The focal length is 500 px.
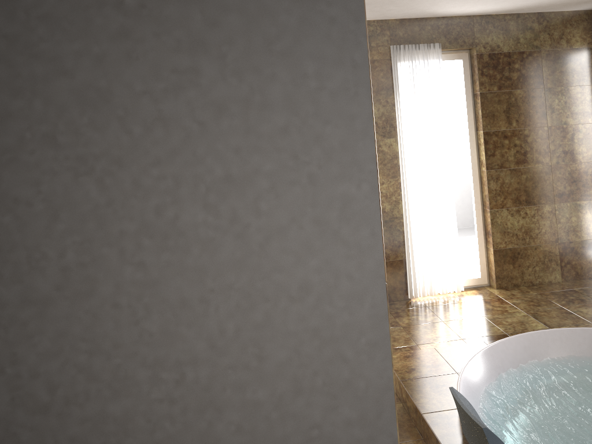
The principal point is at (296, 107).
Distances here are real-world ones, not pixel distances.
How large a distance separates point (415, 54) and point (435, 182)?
1156 mm

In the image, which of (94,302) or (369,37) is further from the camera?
(369,37)

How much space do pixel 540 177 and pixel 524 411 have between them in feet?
8.32

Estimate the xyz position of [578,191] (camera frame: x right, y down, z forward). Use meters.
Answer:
(2.63, 0.78, 4.64)

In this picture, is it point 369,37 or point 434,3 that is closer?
point 434,3

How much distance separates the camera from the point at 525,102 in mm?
4619

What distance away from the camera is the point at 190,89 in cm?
51

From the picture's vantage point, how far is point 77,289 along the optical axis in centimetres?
49

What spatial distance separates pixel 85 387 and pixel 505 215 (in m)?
4.63

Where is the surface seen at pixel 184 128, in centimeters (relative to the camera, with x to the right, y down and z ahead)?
(-11, 2, 50)

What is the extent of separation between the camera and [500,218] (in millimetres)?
4538

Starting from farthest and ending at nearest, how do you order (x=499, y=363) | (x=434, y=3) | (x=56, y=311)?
(x=434, y=3), (x=499, y=363), (x=56, y=311)

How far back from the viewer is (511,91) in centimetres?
461

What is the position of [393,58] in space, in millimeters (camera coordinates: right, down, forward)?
(874, -437, 4456)

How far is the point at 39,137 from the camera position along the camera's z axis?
1.60 feet

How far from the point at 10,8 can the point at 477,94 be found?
457 cm

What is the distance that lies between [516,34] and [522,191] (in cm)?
145

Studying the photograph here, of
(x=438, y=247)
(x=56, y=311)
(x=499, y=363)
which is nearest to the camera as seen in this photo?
(x=56, y=311)

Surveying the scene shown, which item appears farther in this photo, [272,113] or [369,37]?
[369,37]

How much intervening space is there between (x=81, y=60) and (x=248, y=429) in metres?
0.40

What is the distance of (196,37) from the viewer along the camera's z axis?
1.67ft

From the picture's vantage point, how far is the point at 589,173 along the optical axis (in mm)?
4659

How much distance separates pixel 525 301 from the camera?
4172 mm
